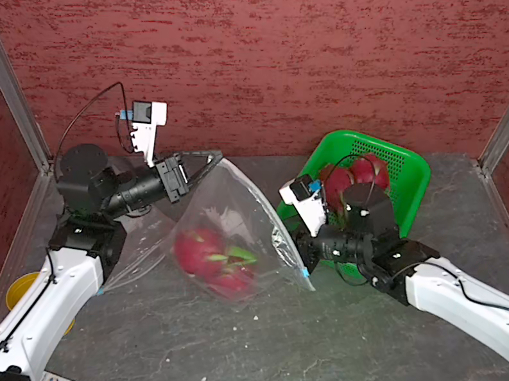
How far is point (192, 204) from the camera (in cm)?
76.9
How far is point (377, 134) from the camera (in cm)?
119.2
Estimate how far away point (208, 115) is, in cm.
115.2
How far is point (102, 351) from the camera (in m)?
0.908
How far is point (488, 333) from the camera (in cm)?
52.0
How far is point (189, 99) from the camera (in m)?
1.117
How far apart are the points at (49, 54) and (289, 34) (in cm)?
53.1
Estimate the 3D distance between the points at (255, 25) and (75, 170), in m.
0.560
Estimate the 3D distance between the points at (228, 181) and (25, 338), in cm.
36.1
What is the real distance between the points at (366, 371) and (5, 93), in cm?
99.3
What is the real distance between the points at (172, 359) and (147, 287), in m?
0.171
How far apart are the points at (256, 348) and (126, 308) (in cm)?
28.1
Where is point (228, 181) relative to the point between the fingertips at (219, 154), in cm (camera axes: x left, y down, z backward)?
-1.2, 3.8, -2.3
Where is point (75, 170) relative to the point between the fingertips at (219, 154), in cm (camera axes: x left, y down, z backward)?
17.0, 3.3, 12.7
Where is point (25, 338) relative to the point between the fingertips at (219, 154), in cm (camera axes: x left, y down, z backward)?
18.1, 20.9, 23.1
